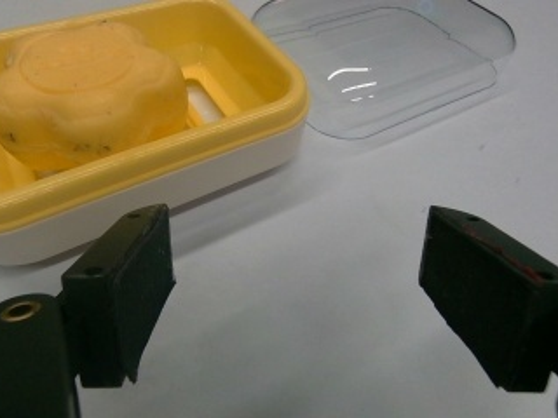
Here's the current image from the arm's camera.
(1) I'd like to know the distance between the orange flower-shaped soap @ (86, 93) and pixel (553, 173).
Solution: Approx. 19.8 cm
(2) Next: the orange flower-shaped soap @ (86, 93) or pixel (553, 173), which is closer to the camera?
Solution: The orange flower-shaped soap @ (86, 93)
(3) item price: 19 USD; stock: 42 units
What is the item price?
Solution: The item price is 19 USD.
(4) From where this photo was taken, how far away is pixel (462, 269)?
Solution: Approx. 8.3 cm
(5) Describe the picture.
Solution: A flower-shaped orange soap sits in a yellow and white dish beside a clear plastic lid on a pale grey surface, with two dark gripper fingers in the foreground.
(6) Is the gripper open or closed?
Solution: The gripper is open.
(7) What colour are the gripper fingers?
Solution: Black
